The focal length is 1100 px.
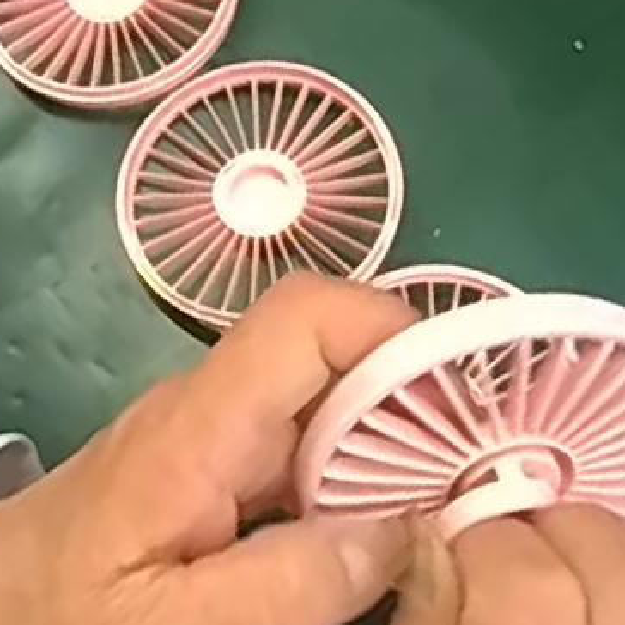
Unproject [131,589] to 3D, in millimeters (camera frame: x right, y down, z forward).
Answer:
(-35, 52, 214)

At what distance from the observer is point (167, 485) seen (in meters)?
0.213

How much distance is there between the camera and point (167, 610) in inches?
8.32

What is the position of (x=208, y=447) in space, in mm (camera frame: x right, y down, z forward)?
(-20, 26, 215)

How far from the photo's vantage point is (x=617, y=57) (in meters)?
0.379

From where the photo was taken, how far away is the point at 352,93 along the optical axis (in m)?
0.352

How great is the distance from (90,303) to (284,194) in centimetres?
7.2

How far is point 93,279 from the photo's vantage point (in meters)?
0.355

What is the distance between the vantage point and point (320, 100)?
358 millimetres

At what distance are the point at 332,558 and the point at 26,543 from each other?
0.206ft

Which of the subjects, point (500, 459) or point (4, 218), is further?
point (4, 218)

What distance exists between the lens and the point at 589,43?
1.242 feet

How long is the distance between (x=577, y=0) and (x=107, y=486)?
25.6cm

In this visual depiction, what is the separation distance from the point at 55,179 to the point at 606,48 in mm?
195

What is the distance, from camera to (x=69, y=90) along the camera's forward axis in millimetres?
350

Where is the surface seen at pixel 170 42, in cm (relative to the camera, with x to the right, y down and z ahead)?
(-4.8, -9.2, 36.4)

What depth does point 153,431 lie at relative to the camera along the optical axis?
219 mm

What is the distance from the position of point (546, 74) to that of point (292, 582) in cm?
22.7

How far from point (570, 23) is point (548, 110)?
0.114 feet
